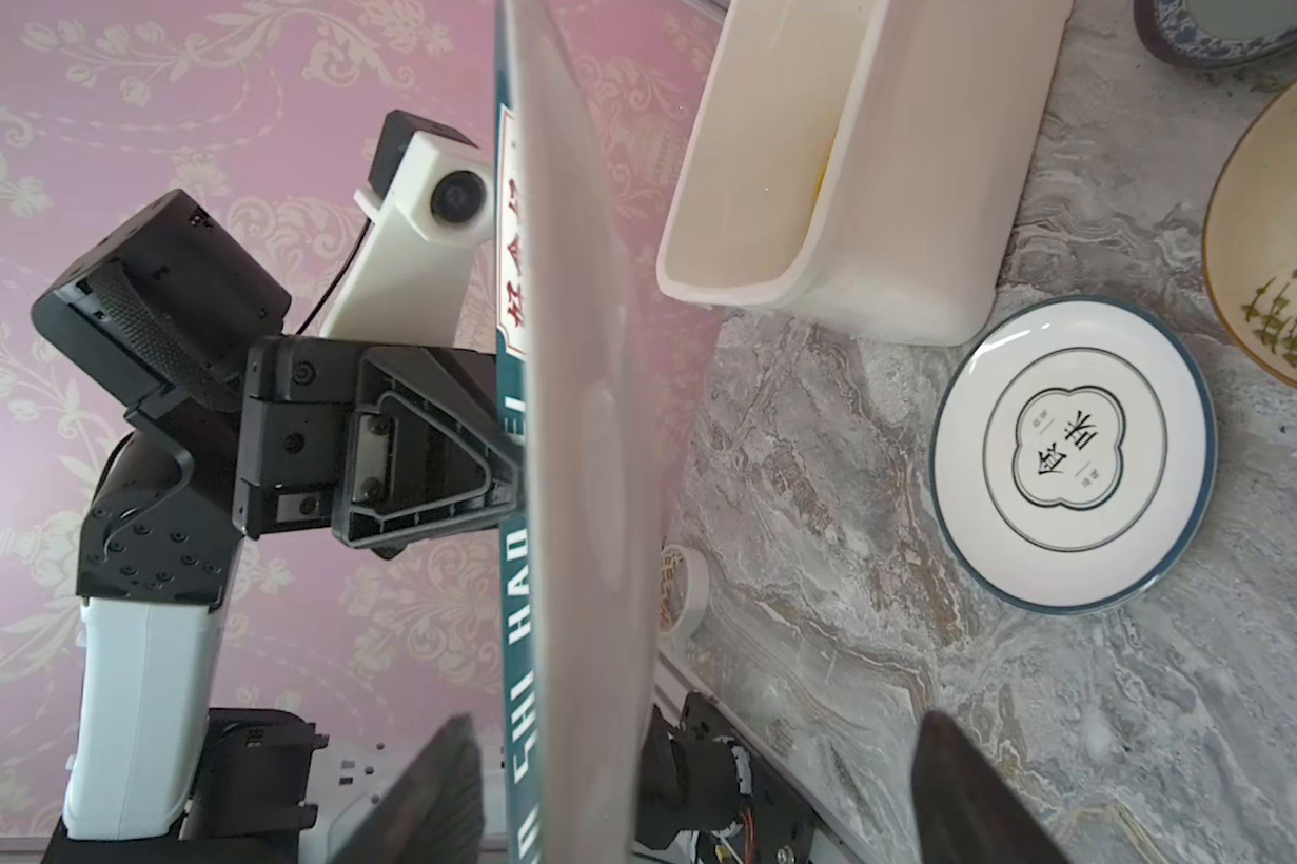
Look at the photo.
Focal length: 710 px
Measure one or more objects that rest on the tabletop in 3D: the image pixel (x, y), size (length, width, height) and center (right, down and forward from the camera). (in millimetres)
- small white plate: [1075, 445], [173, 163, 15], [253, 9, 426] mm

